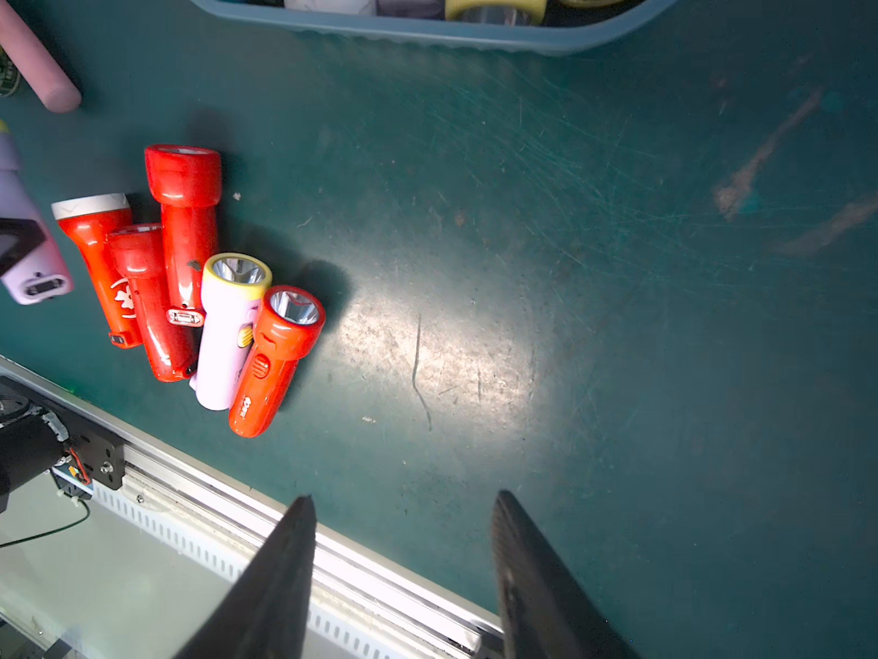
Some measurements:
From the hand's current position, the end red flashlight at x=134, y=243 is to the left.
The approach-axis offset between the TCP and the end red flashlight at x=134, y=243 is 0.197 m.
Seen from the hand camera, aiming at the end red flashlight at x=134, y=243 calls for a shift up.
